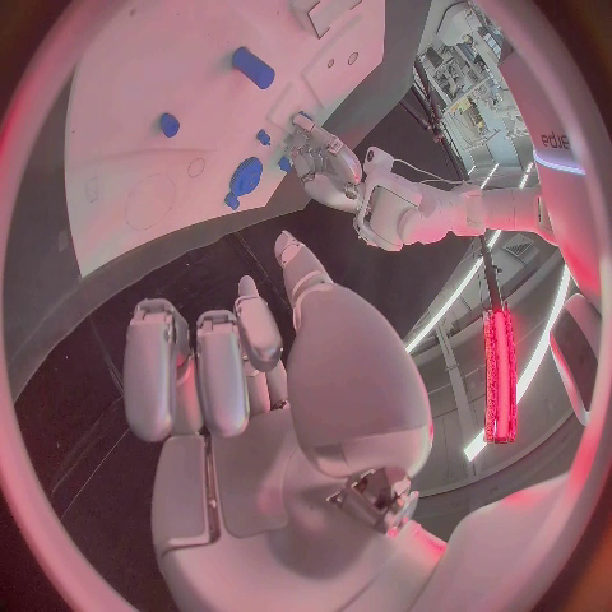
- the spot at x=315, y=135 depth value: 0.204 m
- camera-to-spot at x=239, y=174 distance: 0.229 m
- camera-to-spot at x=202, y=270 distance: 0.713 m
- further back: the spot at x=259, y=253 or the spot at x=195, y=307: The spot at x=259, y=253
- the spot at x=370, y=267 depth from viewpoint: 1.021 m
- range to the spot at x=226, y=223: 0.339 m
- measured distance the spot at x=259, y=253 to the spot at x=195, y=307: 0.418 m
